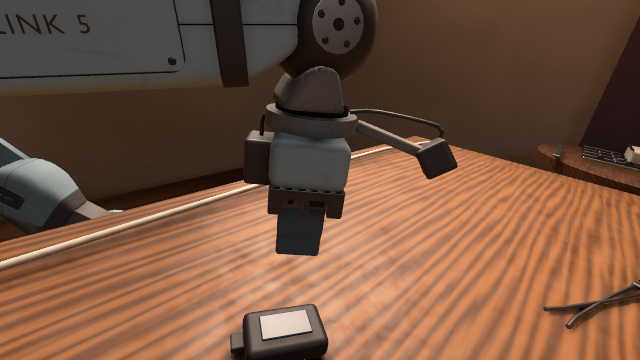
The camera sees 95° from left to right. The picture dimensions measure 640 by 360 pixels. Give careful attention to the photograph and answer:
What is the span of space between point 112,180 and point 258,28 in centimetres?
232.1

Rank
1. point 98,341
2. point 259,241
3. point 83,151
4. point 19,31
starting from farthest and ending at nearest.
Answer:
point 83,151 > point 259,241 > point 98,341 > point 19,31

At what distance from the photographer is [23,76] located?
14.3 centimetres

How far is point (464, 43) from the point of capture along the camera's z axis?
7.166ft

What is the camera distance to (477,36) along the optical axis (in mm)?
2121

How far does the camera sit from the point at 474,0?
2.09 metres

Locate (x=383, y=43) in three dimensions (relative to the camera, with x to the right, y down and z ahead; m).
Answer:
(0.558, -1.199, 2.589)

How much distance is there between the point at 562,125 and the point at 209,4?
2424mm

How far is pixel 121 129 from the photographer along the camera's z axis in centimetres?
195.9

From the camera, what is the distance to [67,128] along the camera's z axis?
1.75 m

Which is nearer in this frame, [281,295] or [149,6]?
[149,6]

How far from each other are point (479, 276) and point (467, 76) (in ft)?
7.00

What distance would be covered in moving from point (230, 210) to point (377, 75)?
7.979 ft

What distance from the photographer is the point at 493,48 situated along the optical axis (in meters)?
2.08

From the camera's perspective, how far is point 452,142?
239.1 cm

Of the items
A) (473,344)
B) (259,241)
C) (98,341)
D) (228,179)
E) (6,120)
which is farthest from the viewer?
(228,179)

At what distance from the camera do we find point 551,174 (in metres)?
1.14

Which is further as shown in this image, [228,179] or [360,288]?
[228,179]

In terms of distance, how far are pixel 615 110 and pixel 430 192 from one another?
163.1 cm

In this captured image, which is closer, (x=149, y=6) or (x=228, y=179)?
(x=149, y=6)

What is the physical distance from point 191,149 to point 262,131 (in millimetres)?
2380

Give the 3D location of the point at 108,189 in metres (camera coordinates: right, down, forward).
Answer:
(-1.451, 0.065, 2.022)

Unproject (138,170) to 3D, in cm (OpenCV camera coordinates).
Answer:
(-131.0, -6.9, 212.8)
